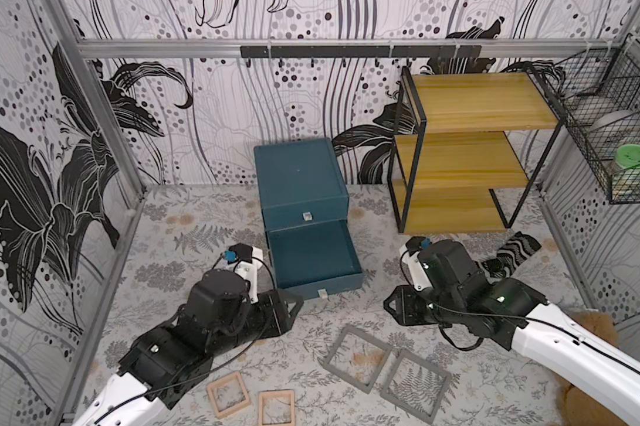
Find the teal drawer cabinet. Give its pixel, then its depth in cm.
(287, 172), 96.6 cm
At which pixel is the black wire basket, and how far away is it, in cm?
(637, 132), 91.1 cm
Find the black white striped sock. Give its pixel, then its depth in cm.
(518, 245), 107.1 cm
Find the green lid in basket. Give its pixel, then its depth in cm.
(627, 156), 80.5 cm
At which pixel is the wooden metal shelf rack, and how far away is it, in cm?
(452, 146), 107.5 cm
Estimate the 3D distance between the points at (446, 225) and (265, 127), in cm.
55.0
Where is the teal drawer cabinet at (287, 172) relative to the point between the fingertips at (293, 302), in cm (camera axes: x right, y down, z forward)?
-2.8, -24.9, 24.1
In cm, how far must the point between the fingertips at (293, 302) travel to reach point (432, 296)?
22.8
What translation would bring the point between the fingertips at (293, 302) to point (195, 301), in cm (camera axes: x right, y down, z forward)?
-10.6, -3.7, -20.4
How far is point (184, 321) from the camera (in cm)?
53.6
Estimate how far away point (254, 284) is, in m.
0.641
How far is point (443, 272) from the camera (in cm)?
60.4
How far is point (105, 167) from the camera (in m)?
1.111
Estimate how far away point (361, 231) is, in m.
1.133
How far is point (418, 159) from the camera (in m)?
0.915
